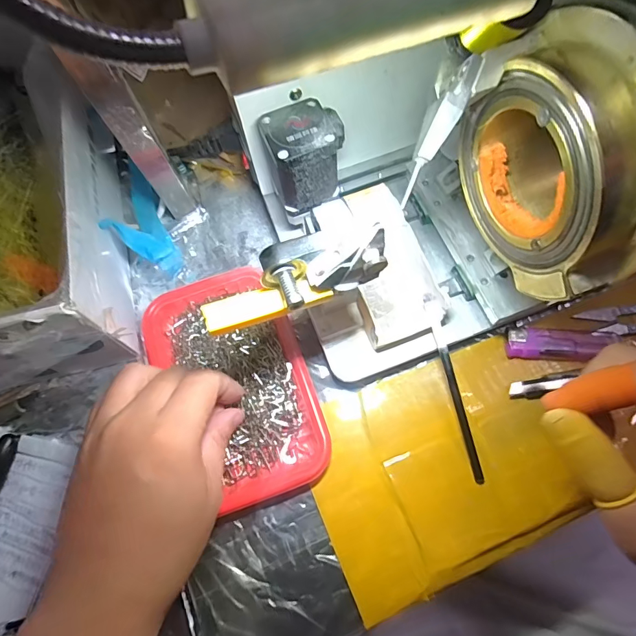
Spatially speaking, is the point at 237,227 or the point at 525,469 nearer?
the point at 525,469

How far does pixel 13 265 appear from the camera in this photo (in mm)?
292

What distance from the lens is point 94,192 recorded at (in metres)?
0.30

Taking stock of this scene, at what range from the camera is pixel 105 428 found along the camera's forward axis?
212 millimetres

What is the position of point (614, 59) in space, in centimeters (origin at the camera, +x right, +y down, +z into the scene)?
(10.7, -9.3, 14.7)

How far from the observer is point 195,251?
0.36 meters

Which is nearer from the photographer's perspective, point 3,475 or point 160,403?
point 160,403

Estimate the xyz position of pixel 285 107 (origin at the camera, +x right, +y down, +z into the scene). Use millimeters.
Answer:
(-21, -140, 270)

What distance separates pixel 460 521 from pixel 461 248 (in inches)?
7.37

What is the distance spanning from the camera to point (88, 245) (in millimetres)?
264

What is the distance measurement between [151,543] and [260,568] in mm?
97

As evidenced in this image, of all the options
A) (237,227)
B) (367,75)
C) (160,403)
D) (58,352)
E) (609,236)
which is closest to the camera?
(609,236)

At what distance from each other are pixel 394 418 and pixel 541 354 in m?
0.12

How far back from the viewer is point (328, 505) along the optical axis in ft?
0.90

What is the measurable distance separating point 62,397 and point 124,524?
168 millimetres

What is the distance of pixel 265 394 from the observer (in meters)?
0.30

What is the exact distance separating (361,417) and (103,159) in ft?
0.98

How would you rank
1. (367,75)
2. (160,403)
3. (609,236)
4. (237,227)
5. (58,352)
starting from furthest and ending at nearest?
(237,227), (367,75), (58,352), (160,403), (609,236)

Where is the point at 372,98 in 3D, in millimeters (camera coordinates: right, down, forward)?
(40, -160, 296)

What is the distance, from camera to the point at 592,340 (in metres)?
0.30

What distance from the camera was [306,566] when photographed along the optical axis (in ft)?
0.87

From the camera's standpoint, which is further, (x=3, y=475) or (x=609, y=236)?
(x=3, y=475)
